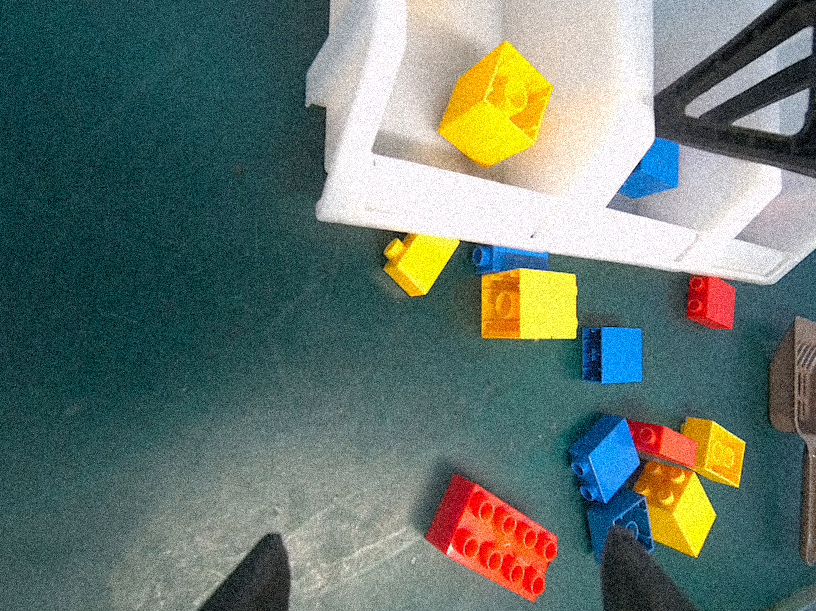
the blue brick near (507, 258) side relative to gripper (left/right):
right
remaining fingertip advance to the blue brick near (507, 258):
15 centimeters
